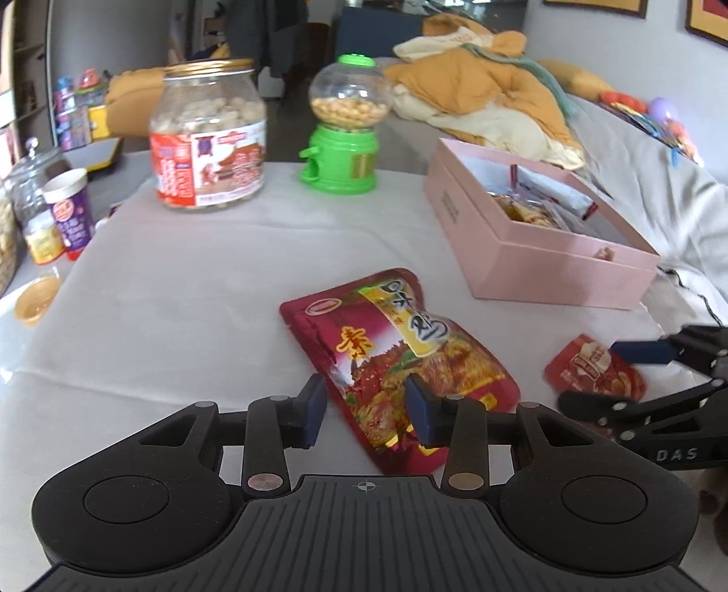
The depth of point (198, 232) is 255 millimetres.
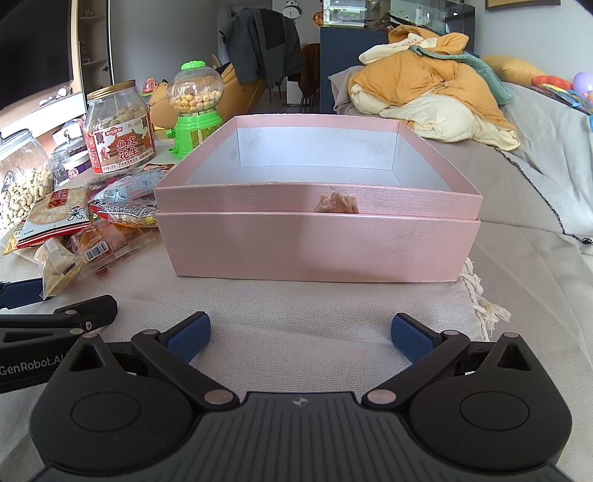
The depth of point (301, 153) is 313 millimetres.
